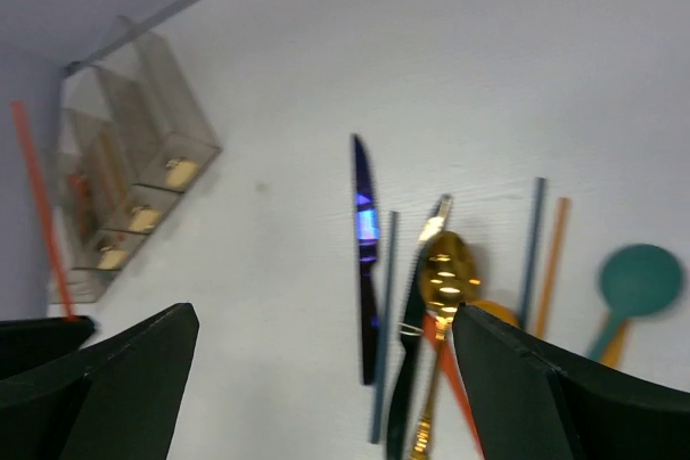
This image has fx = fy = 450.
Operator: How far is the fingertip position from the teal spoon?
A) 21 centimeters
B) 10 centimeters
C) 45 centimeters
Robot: A
